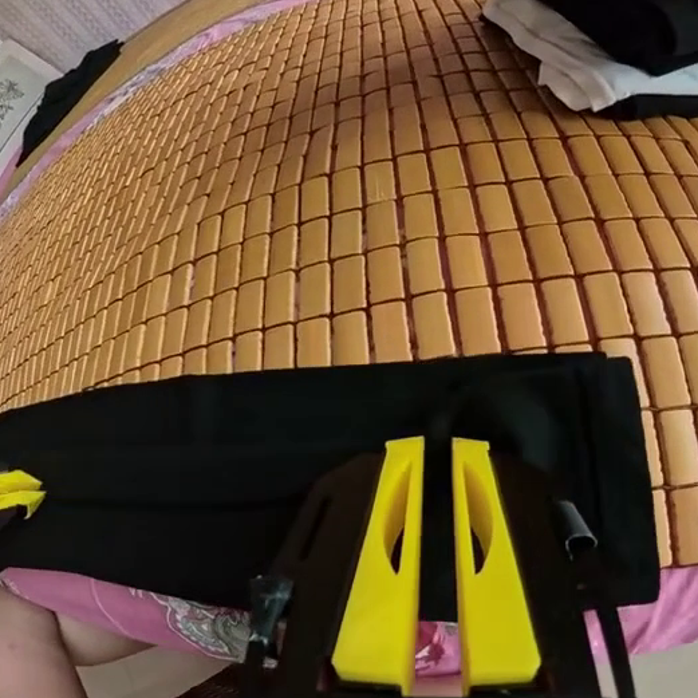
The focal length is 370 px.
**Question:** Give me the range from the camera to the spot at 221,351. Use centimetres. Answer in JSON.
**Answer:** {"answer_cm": 29}

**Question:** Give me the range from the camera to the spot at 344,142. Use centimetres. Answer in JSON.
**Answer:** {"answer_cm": 33}

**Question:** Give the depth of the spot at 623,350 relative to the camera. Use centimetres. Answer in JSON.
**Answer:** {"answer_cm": 18}

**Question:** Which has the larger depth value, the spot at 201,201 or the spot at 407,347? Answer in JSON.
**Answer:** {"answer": "spot at 201,201"}

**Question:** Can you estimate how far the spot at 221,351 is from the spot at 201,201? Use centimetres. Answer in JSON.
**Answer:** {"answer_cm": 19}

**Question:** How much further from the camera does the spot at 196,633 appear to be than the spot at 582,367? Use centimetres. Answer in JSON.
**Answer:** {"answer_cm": 6}

